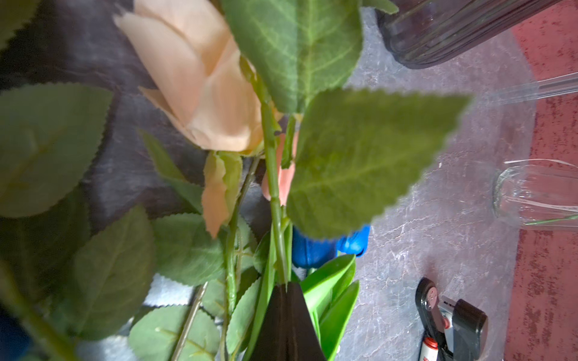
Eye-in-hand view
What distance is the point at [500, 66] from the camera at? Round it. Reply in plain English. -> The depth of the point at [500, 66] is 0.36 metres.
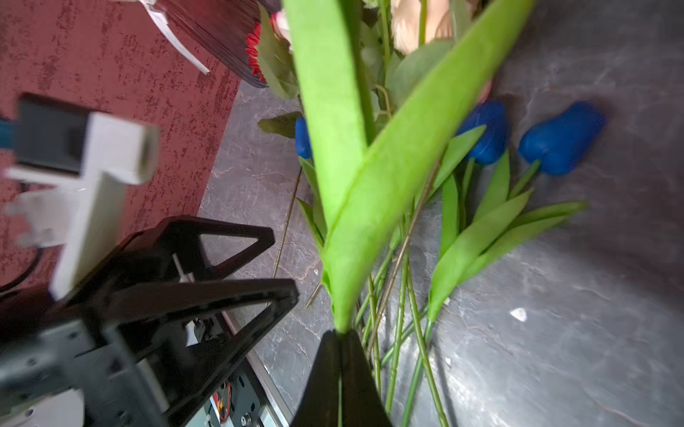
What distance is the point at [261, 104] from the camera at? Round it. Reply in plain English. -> The depth of the point at [261, 104] is 0.40 metres.
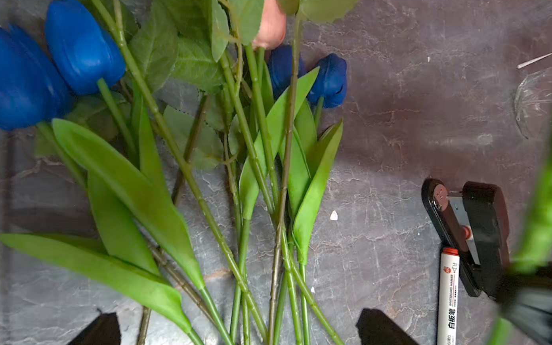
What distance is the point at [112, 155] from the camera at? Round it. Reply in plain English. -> The depth of the point at [112, 155] is 0.12 metres.
